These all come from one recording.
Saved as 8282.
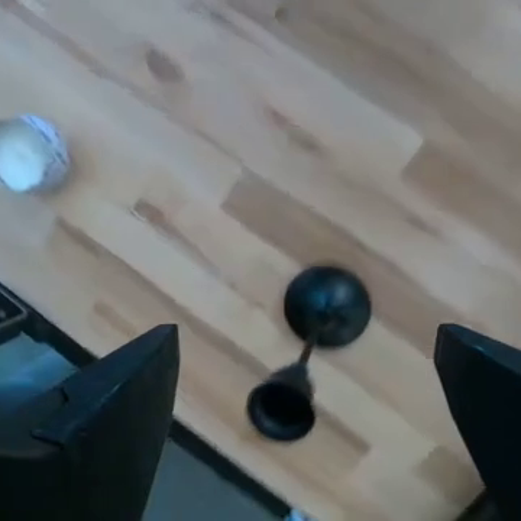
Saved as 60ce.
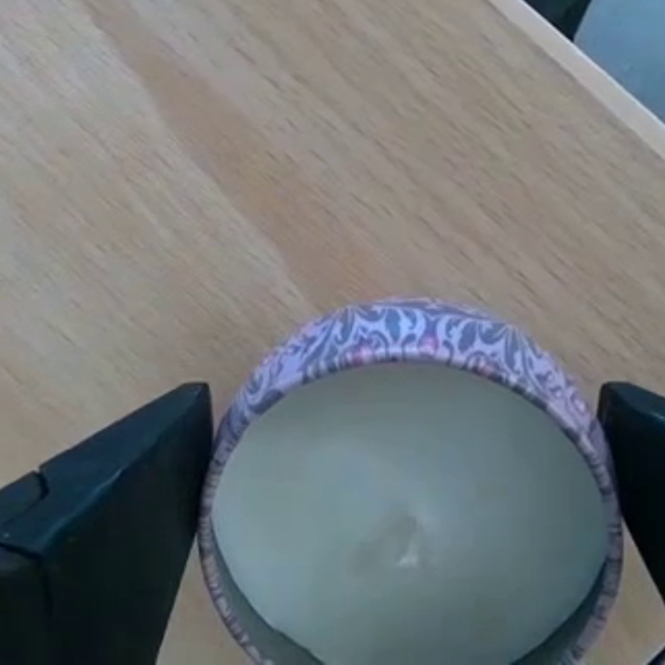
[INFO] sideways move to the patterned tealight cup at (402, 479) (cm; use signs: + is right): -0.4
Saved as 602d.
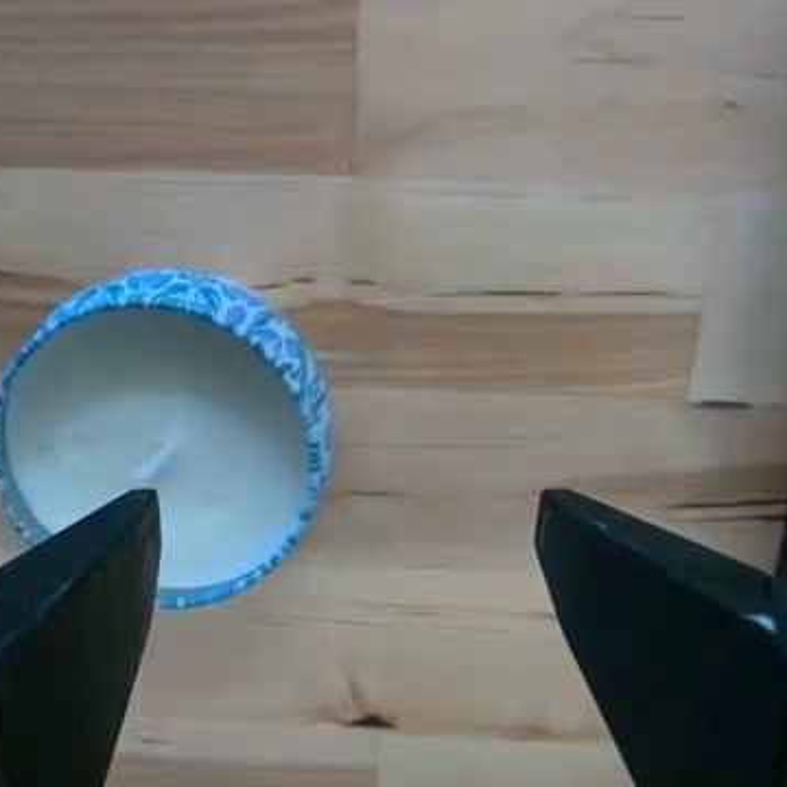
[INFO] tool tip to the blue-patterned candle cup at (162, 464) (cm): 4.4
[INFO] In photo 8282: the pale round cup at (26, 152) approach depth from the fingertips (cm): 29.2
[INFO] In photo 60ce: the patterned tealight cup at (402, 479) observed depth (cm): 9.5
